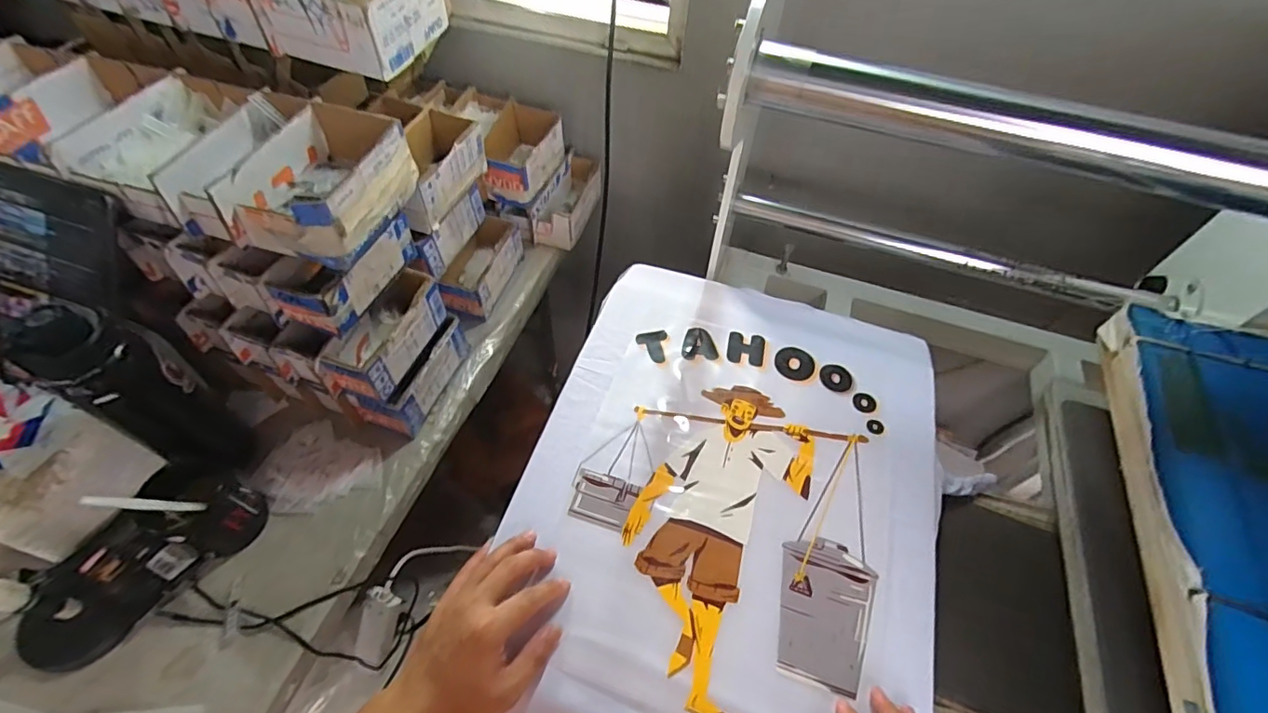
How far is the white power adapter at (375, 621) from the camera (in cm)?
67.6
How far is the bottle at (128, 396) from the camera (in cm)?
56.2
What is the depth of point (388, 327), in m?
0.613
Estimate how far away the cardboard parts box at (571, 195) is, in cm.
93.1
